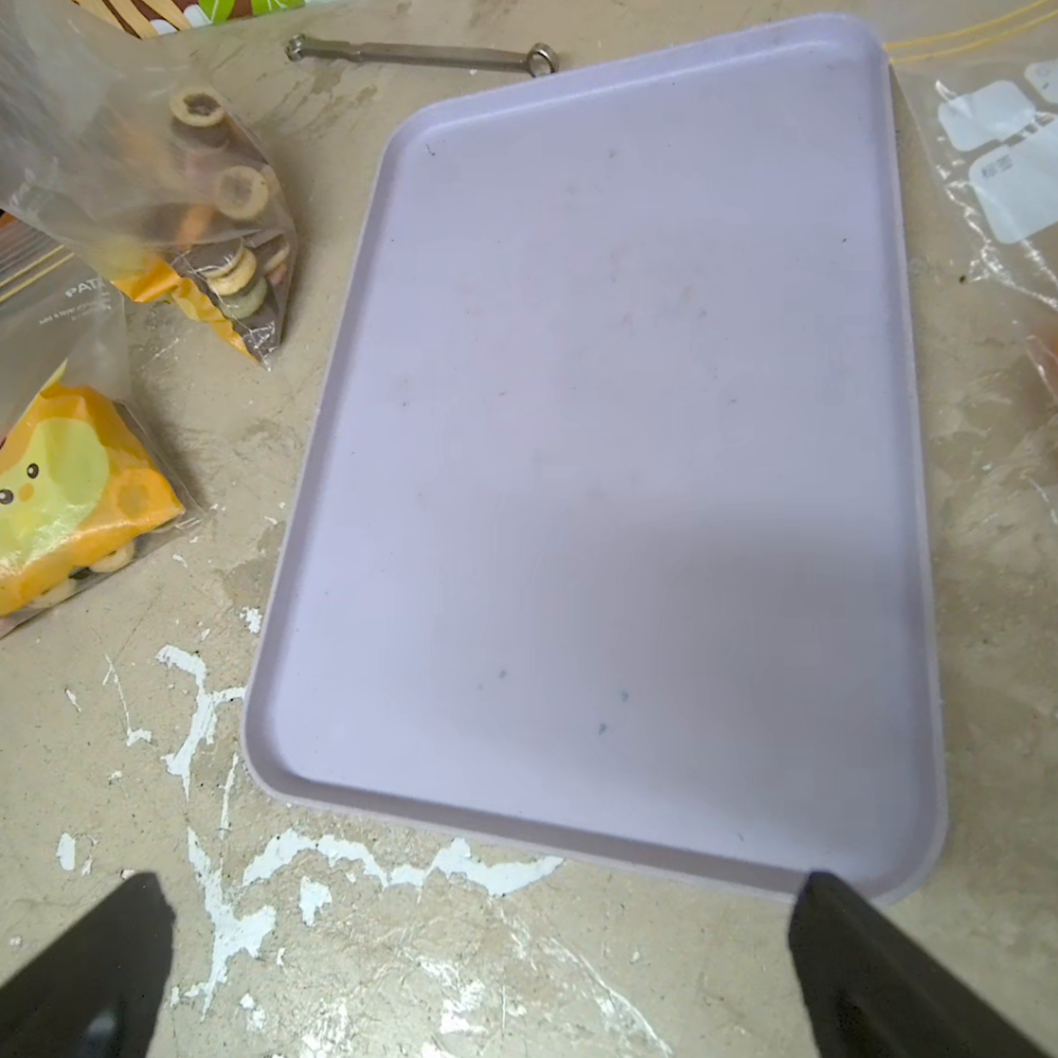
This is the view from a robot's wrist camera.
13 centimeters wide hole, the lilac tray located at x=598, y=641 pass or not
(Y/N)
N.
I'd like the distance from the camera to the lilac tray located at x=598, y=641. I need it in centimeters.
Approximately 26.0 centimeters.
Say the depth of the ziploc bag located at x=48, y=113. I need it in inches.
Approximately 11.8 inches.
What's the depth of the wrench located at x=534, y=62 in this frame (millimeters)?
Approximately 380 millimeters.
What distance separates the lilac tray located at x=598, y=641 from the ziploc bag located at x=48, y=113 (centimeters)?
Approximately 34.2 centimeters.
